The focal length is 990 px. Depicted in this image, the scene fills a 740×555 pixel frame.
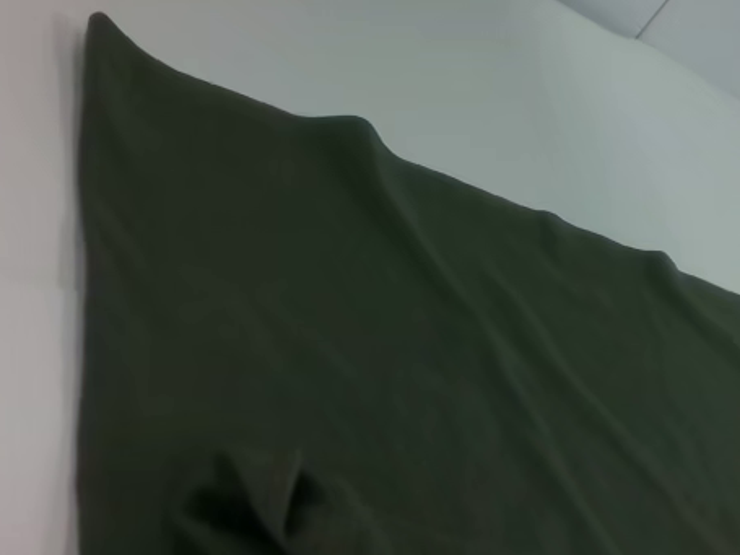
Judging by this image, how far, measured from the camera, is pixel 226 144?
0.425 metres

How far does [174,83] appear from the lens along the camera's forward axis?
17.11 inches

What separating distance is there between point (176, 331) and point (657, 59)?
73.8 cm

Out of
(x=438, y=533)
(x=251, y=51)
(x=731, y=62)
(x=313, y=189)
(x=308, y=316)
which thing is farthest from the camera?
(x=731, y=62)

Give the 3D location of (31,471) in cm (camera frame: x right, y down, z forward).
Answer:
(-8.9, 5.1, 26.6)

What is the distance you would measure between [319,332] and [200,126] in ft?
0.372

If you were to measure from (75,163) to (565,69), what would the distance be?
491 millimetres

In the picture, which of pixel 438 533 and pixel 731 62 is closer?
pixel 438 533

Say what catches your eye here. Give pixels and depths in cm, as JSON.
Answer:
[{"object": "shirt", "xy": [465, 412], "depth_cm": 38.3}]

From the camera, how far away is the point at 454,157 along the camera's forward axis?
0.545 m

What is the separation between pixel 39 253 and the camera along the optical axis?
32.4 centimetres

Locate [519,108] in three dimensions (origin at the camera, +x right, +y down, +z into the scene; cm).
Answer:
(9.9, -11.2, 65.3)

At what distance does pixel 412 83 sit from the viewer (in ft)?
1.914

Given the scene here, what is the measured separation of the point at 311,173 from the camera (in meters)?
0.444

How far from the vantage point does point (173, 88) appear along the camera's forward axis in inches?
16.96

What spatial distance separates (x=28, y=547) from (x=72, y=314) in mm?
84

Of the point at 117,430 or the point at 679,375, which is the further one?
the point at 679,375

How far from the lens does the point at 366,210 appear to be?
1.471 feet
